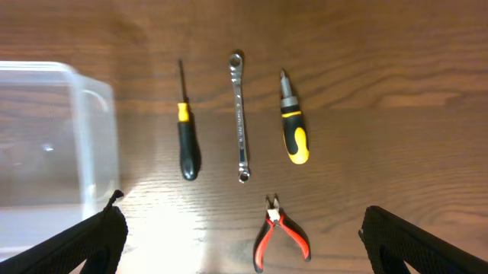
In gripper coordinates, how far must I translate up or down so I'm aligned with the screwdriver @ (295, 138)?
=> 2.3 in down
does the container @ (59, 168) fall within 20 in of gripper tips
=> Yep
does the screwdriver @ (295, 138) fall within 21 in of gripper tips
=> Yep
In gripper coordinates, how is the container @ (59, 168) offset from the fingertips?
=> 9.4 in left / 3.9 in down / 7.8 in forward
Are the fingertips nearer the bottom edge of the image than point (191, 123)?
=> Yep
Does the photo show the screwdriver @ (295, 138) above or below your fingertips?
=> Above
